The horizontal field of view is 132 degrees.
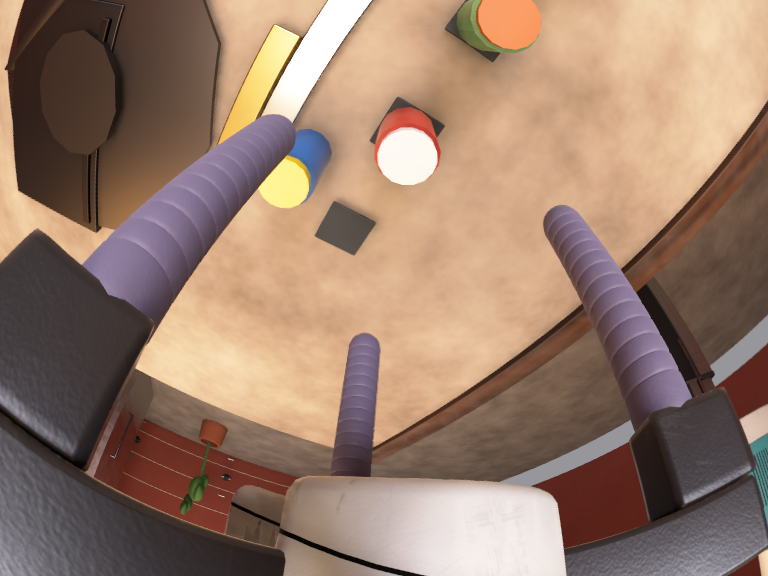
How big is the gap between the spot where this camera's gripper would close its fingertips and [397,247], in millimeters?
190

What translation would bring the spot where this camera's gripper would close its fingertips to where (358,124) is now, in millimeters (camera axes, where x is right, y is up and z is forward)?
(-29, 112, 109)

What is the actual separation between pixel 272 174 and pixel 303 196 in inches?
1.06

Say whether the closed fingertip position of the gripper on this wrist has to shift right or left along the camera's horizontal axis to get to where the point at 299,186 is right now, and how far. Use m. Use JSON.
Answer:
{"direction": "left", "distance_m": 0.066}

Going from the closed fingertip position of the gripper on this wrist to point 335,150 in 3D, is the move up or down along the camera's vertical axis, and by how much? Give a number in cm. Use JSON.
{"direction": "up", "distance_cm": 9.6}

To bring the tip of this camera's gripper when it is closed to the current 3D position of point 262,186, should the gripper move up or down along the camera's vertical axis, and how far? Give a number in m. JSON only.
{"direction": "up", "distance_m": 0.051}

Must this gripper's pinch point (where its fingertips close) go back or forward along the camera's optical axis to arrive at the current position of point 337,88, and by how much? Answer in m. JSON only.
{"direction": "forward", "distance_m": 0.089}

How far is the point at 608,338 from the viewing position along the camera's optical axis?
7.5 cm

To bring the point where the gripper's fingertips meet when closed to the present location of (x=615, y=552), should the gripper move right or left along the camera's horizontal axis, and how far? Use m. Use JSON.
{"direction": "right", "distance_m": 0.031}

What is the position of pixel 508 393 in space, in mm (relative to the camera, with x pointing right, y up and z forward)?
(915, -775, 2256)

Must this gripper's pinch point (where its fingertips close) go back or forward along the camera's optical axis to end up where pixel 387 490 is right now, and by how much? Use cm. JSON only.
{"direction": "back", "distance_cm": 10.3}

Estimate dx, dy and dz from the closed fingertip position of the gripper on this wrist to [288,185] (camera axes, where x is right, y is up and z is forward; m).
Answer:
(-0.074, 0.050, 0.077)

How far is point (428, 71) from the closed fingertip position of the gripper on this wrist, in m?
0.166

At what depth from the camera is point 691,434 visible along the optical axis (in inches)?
1.74

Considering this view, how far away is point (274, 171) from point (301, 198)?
2.7cm

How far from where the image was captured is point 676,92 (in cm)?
18.5

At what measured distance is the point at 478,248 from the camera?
0.323 metres

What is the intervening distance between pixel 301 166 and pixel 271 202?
0.036 metres

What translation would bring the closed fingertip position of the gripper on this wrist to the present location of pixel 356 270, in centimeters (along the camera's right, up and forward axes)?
(-3.7, -0.2, 21.1)

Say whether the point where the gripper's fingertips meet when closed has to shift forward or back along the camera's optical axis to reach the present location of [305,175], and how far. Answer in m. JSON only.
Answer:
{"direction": "forward", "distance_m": 0.072}
